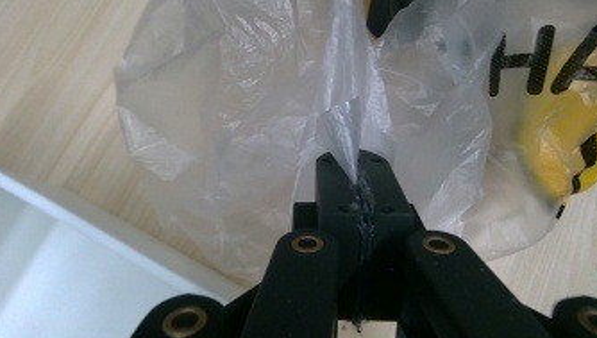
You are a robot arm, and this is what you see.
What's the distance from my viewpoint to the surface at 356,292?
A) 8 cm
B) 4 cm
A) 8 cm
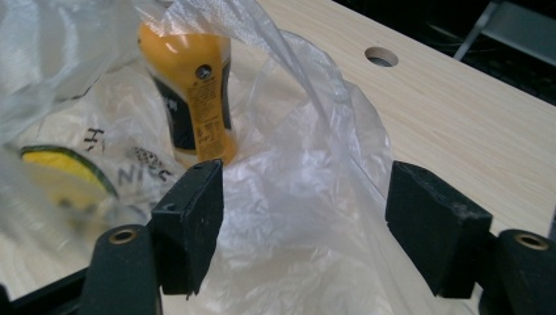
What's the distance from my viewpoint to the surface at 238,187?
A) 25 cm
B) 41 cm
A) 25 cm
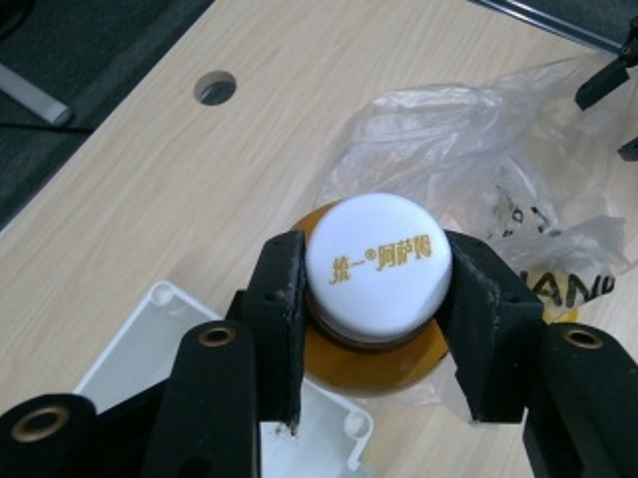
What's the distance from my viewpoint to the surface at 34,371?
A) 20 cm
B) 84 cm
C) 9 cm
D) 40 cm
D) 40 cm
